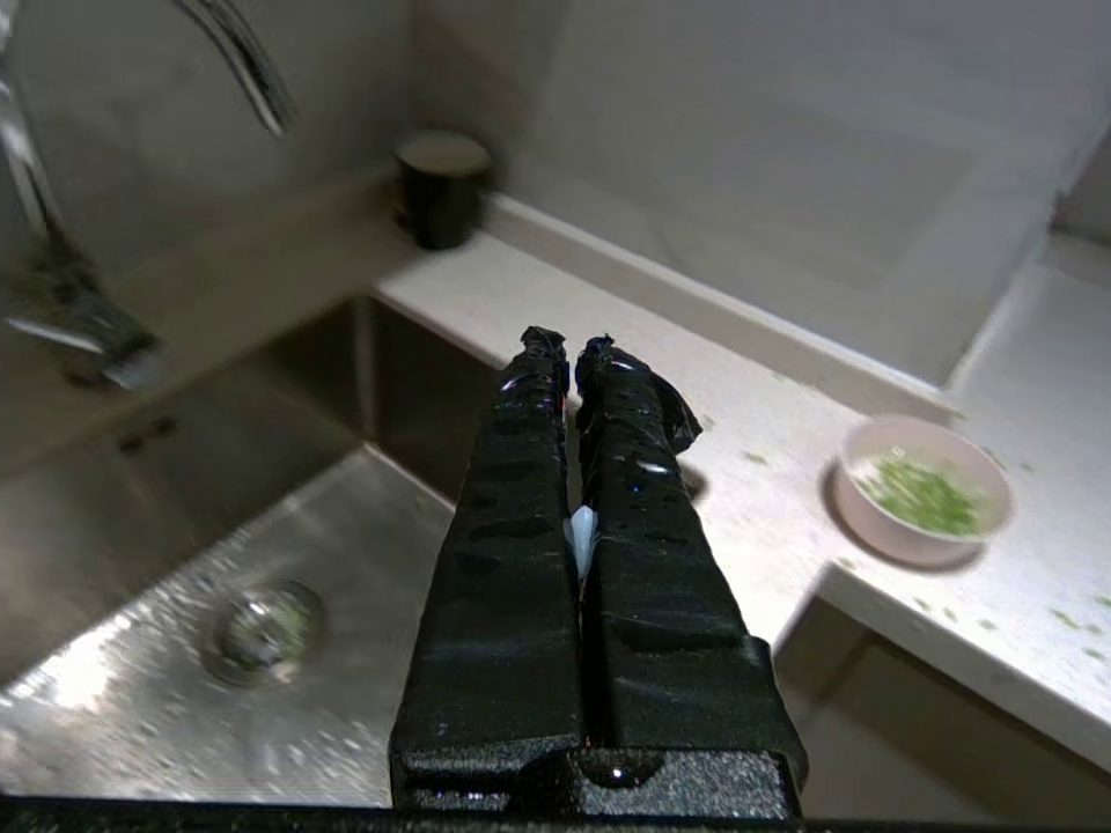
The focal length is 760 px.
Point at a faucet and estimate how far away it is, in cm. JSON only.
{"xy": [107, 343], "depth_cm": 53.7}
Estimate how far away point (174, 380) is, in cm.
63.6
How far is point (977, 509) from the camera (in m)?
0.554
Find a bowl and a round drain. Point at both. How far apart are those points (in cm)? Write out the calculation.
Bowl: pixel (931, 443), depth ≈ 58.2 cm
Round drain: pixel (266, 628), depth ≈ 70.6 cm
Difference across the image ≈ 58.0 cm
Depth difference = 70.6 − 58.2 = 12.4 cm
Total distance = √(difference across the image² + depth difference²) = √(58.0² + 12.4²) = 59.3 cm
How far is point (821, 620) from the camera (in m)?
0.573
